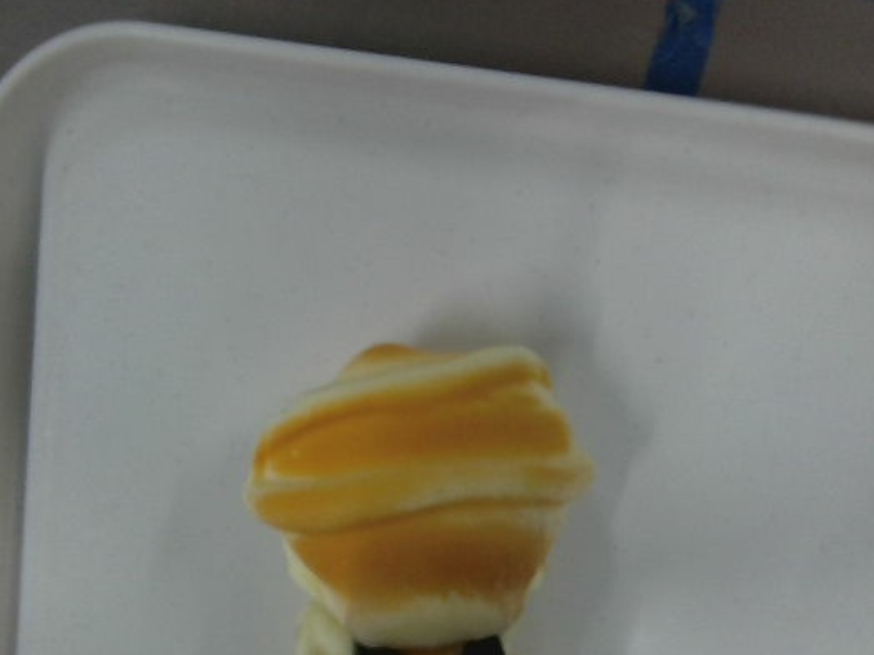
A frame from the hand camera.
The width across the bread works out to 5.4 cm.
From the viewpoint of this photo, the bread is 12.5 cm away.
